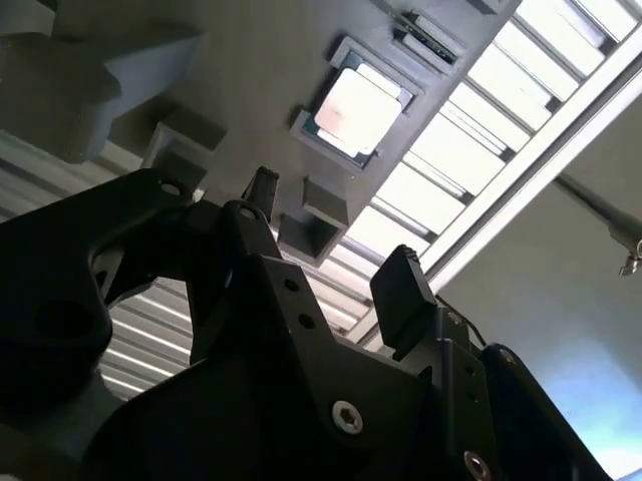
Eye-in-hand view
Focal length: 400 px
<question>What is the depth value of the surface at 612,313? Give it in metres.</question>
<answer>approximately 1.464 metres</answer>
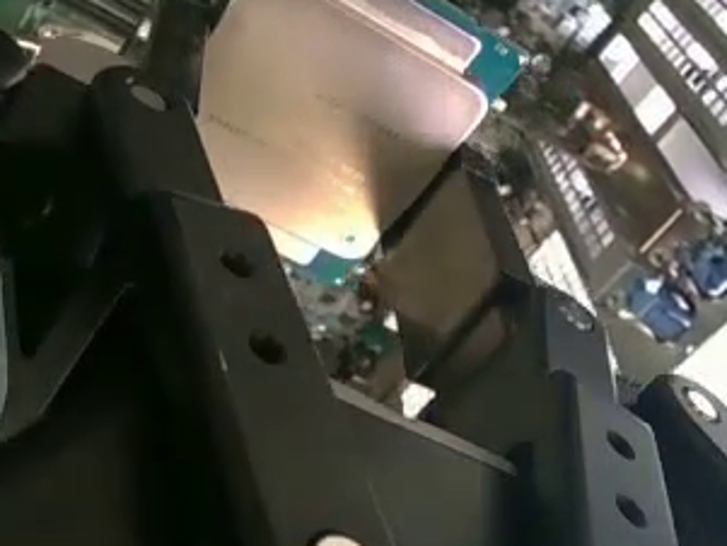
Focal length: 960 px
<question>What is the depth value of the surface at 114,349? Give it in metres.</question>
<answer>approximately 0.086 metres</answer>
